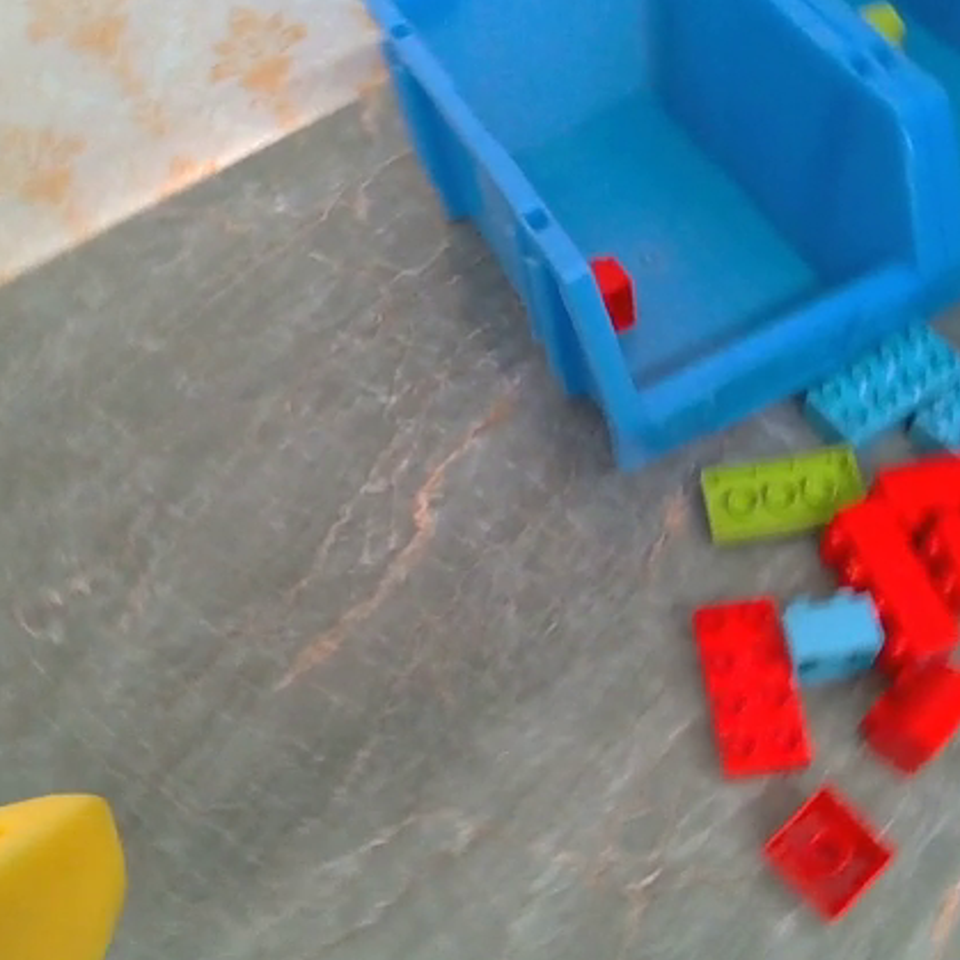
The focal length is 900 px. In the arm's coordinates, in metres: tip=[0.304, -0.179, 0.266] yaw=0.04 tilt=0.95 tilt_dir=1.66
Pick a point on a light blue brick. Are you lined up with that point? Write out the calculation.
Light blue brick: at (832, 635)
Going straight down, the gripper lands at: (616, 945)
Offset right in the image: about 0.084 m
Offset up in the image: about 0.100 m
Image right, in the arm's axes = (cos(yaw), sin(yaw)) = (cos(0.04), sin(0.04)) = (0.999, 0.040)
Image up, in the arm's axes = (-sin(yaw), cos(yaw)) = (-0.040, 0.999)
Move = offset right * image right + offset up * image up = 0.084 * (0.999, 0.040) + 0.100 * (-0.040, 0.999) = (0.080, 0.103) m
New position = tip + move = (0.304, -0.179) + (0.080, 0.103) = (0.384, -0.076) m
Length of the move = sqrt(0.080^2 + 0.103^2) = 0.130 m
Lined up (within 0.02 m)? 0.130 >= 0.02, so no
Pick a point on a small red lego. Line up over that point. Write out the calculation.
Small red lego: at (823, 853)
Going straight down, the gripper lands at: (616, 945)
Offset right in the image: about 0.073 m
Offset up in the image: about 0.027 m
Image right, in the arm's axes = (cos(yaw), sin(yaw)) = (cos(0.04), sin(0.04)) = (0.999, 0.040)
Image up, in the arm's axes = (-sin(yaw), cos(yaw)) = (-0.040, 0.999)
Move = offset right * image right + offset up * image up = 0.073 * (0.999, 0.040) + 0.027 * (-0.040, 0.999) = (0.072, 0.030) m
New position = tip + move = (0.304, -0.179) + (0.072, 0.030) = (0.376, -0.149) m
Length of the move = sqrt(0.072^2 + 0.030^2) = 0.078 m
Lined up before the move (within 0.02 m)? 0.078 >= 0.02, so no
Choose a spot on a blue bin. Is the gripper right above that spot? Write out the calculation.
Blue bin: at (798, 184)
Going straight down, the gripper lands at: (616, 945)
Offset right in the image: about 0.100 m
Offset up in the image: about 0.312 m
Image right, in the arm's axes = (cos(yaw), sin(yaw)) = (cos(0.04), sin(0.04)) = (0.999, 0.040)
Image up, in the arm's axes = (-sin(yaw), cos(yaw)) = (-0.040, 0.999)
Move = offset right * image right + offset up * image up = 0.100 * (0.999, 0.040) + 0.312 * (-0.040, 0.999) = (0.087, 0.316) m
New position = tip + move = (0.304, -0.179) + (0.087, 0.316) = (0.391, 0.137) m
Length of the move = sqrt(0.087^2 + 0.316^2) = 0.328 m
Lined up (within 0.02 m)? 0.328 >= 0.02, so no
